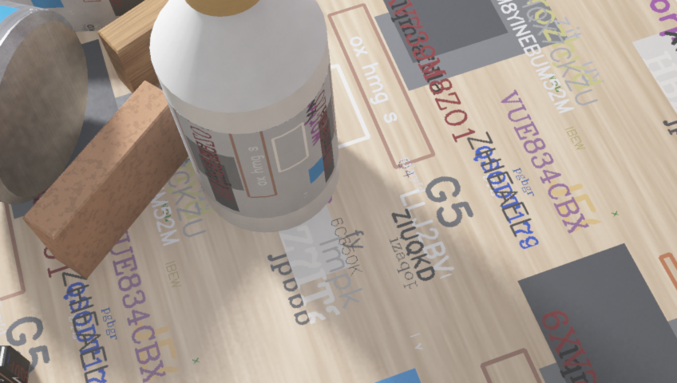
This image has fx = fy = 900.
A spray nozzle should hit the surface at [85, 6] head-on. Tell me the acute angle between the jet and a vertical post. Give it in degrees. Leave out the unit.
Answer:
90
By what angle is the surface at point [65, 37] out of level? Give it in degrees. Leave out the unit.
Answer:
90
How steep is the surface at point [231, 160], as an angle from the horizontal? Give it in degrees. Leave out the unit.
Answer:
90
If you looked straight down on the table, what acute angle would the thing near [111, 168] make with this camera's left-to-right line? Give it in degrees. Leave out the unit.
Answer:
56
